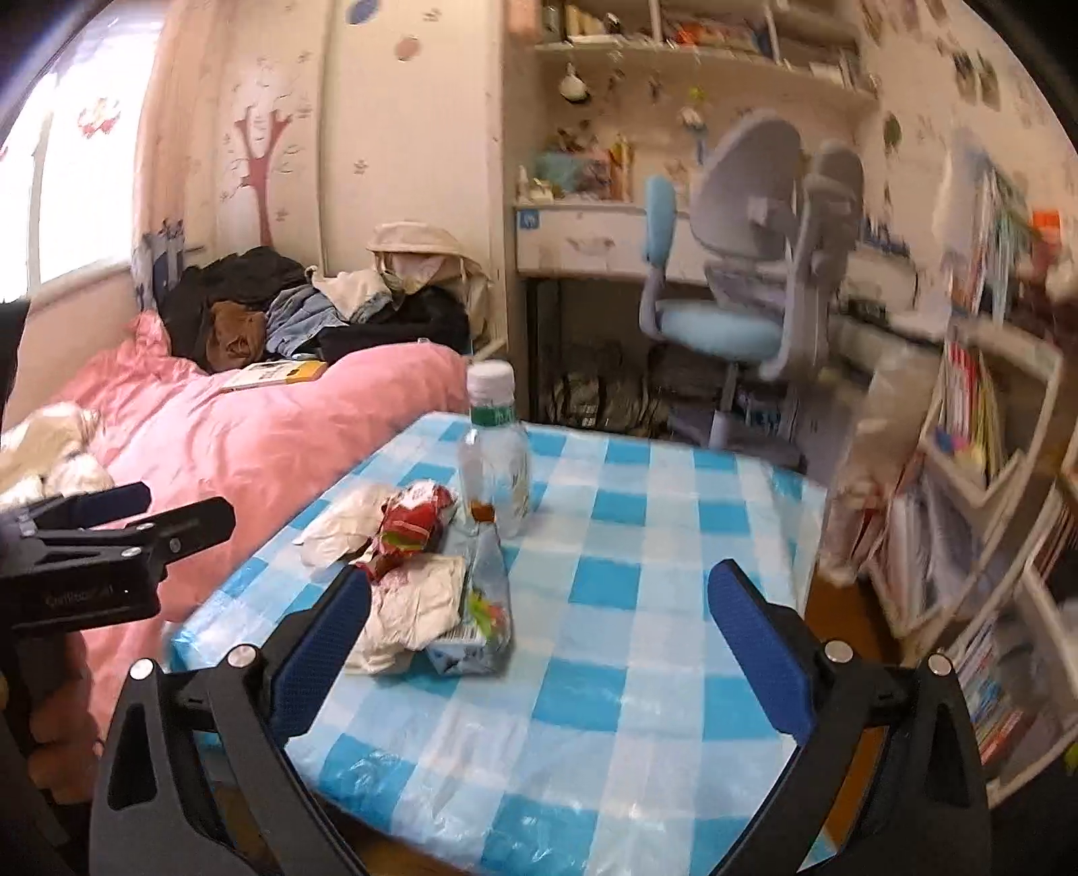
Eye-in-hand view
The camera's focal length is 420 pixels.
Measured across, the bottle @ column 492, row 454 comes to 6.3 cm.
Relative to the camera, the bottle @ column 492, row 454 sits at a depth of 35.5 cm.
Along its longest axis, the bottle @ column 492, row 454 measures 13.6 cm.
